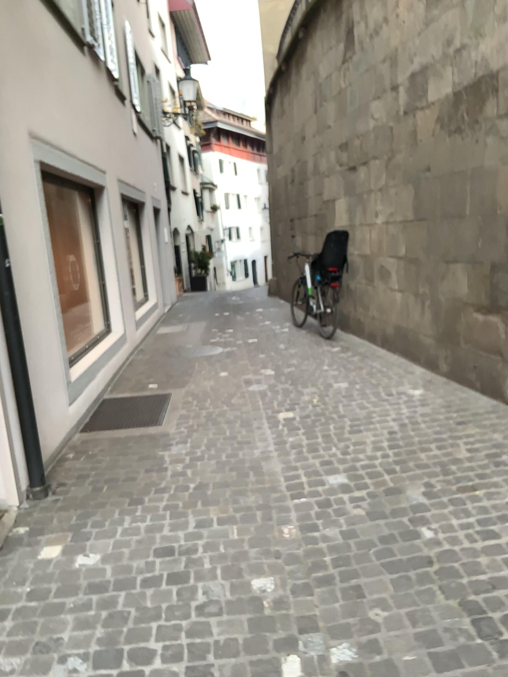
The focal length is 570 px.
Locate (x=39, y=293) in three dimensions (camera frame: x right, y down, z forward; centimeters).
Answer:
(-145, -29, 385)

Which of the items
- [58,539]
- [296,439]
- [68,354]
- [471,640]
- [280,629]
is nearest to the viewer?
[471,640]

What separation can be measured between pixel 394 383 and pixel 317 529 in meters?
2.34

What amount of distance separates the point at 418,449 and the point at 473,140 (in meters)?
2.38

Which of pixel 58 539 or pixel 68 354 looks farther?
pixel 68 354

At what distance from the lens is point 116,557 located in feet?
8.68

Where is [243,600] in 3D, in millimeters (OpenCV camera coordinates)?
(-47, 1068, 2307)

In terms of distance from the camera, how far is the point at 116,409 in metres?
4.91

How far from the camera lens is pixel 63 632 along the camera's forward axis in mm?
2178

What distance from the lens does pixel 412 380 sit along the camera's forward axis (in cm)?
488

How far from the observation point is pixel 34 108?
4258 mm

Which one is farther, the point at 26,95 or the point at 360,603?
the point at 26,95

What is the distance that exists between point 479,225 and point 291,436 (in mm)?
2137

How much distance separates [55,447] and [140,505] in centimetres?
105

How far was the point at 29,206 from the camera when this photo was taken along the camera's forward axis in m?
3.78

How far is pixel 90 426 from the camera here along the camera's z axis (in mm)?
4582

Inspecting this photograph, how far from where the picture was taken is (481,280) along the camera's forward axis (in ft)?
14.4

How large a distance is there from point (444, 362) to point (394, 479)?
200cm

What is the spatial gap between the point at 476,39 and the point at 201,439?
11.6 feet

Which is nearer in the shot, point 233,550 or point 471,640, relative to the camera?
point 471,640

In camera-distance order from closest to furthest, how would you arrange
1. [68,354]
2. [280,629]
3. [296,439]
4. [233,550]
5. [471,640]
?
[471,640], [280,629], [233,550], [296,439], [68,354]

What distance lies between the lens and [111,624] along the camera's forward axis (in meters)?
2.20

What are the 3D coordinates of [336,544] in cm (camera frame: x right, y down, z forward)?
(37, 96, 263)
